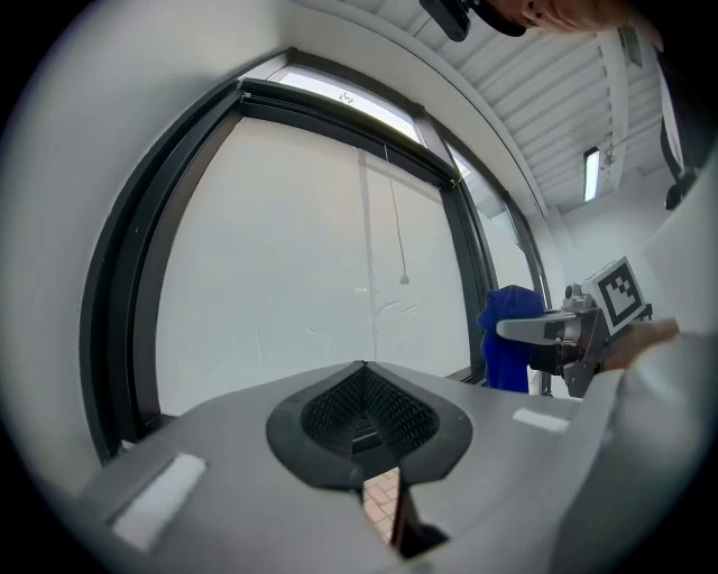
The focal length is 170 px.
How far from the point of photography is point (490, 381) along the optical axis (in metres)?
0.175

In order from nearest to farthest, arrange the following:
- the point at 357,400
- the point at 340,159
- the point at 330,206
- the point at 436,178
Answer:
the point at 357,400
the point at 330,206
the point at 340,159
the point at 436,178

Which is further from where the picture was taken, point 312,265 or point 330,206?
point 330,206

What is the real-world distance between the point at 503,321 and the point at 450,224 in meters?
0.567

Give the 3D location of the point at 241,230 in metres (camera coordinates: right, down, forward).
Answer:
(-0.226, -0.099, 0.272)

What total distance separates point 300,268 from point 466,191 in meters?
0.752

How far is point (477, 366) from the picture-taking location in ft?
1.569

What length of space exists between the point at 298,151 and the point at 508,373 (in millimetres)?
626

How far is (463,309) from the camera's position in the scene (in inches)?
21.46

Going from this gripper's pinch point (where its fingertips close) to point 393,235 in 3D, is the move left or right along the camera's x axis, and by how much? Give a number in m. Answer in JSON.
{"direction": "right", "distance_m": 0.077}

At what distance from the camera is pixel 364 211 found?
42.7 centimetres

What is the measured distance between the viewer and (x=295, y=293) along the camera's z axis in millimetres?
296

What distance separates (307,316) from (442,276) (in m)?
0.434

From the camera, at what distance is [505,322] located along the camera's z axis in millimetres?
173

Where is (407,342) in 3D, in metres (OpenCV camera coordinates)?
(0.109, 0.143, 0.390)

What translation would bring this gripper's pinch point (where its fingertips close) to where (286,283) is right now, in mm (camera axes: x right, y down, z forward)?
(-145, -54, 183)

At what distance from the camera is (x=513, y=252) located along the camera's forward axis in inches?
45.51

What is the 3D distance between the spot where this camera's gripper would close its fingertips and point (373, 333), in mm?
248

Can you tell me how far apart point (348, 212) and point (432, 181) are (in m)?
0.476

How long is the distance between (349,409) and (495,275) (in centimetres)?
69.6

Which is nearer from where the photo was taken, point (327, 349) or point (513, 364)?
point (513, 364)

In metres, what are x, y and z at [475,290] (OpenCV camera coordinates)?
(0.390, 0.027, 0.526)

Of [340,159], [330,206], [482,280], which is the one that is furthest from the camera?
[482,280]

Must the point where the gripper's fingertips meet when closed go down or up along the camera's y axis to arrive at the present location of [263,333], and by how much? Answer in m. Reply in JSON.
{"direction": "down", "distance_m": 0.030}

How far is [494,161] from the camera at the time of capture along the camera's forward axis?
1.275 metres

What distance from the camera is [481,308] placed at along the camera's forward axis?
19.69 inches

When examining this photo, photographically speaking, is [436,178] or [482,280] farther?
[436,178]
